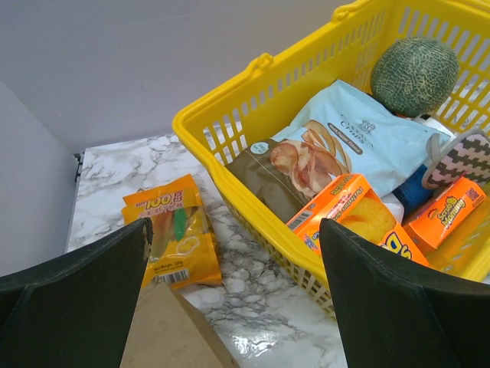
Operator: Which side of the image, left or right, is nearer to the orange snack box near [348, 211]?
Robot: right
Operator: Which way, right or left, should a helper shove the yellow mango pack, as seen by the camera, so the gap between it and the gripper grows?
Robot: left
